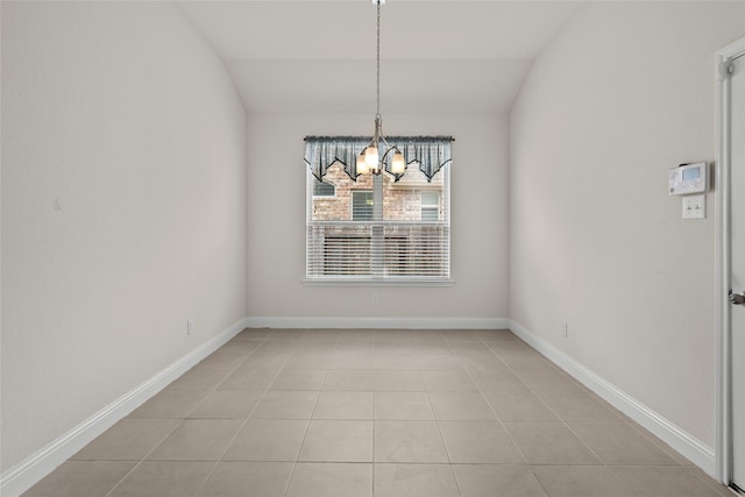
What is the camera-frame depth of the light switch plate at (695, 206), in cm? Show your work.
Edges: (694, 195), (694, 219)
Physical span across the view ≈ 12.5 cm
Span in pixels = 219 - 195 = 24 px
Focal length ≈ 400 px
Distance from the camera = focal length * physical span / span in pixels = 400 * 12.5 / 24 = 208.3 cm
